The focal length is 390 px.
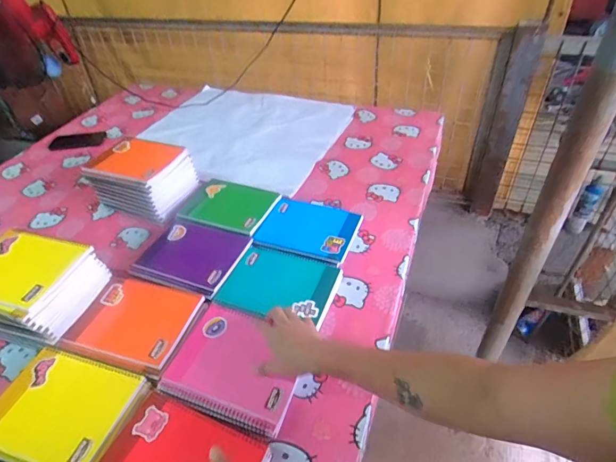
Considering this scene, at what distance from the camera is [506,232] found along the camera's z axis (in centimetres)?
148.5

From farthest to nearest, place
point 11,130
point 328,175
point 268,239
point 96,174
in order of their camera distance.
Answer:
point 11,130, point 328,175, point 96,174, point 268,239

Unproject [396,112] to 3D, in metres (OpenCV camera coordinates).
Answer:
(0.291, -0.394, 1.303)

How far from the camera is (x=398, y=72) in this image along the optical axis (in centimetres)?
130.6

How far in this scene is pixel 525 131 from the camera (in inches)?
53.08

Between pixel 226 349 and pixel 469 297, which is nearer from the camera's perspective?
pixel 226 349

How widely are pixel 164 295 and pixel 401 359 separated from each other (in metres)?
0.46

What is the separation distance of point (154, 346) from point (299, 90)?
1091mm

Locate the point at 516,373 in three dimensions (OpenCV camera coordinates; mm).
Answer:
(207, 141, 390)

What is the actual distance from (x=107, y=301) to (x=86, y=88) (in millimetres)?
1513

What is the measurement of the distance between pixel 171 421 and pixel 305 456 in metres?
0.20

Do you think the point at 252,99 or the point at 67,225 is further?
the point at 252,99

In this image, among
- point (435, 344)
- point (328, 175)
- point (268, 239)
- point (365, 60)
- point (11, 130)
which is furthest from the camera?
point (11, 130)

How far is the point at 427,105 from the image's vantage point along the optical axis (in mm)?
1402

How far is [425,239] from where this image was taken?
161.9 cm

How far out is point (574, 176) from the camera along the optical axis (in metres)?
0.72

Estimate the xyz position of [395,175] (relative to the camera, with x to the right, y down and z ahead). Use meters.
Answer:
(0.229, -0.146, 1.030)

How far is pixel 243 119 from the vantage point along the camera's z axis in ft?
4.27

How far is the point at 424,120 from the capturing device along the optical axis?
1198 mm

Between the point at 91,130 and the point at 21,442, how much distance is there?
43.00 inches

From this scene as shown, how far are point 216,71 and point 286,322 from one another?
4.283ft

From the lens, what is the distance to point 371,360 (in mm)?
498

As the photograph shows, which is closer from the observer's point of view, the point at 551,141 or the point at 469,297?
the point at 551,141
